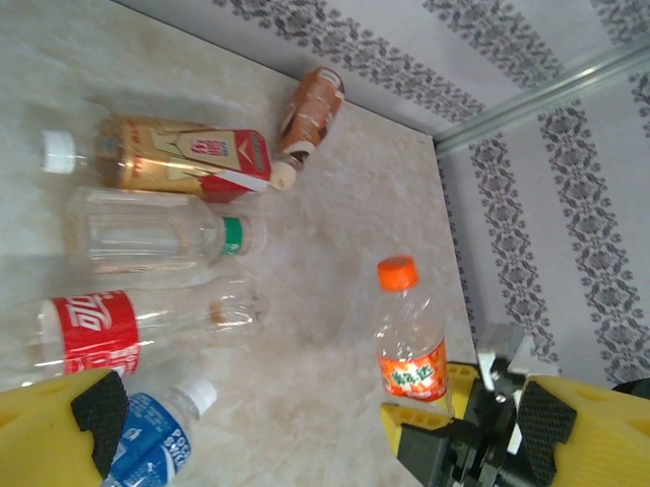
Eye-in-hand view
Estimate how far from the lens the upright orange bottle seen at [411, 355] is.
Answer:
The upright orange bottle seen at [411, 355] sits about 30.4 centimeters away.
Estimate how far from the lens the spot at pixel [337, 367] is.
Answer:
The spot at pixel [337, 367] sits about 47.0 centimeters away.
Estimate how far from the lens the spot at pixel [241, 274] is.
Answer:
The spot at pixel [241, 274] sits about 40.9 centimeters away.
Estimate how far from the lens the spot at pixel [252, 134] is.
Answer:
The spot at pixel [252, 134] sits about 37.7 centimeters away.
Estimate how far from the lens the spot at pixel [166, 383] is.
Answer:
The spot at pixel [166, 383] sits about 33.3 centimeters away.
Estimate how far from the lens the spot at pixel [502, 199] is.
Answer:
The spot at pixel [502, 199] sits about 75.3 centimeters away.
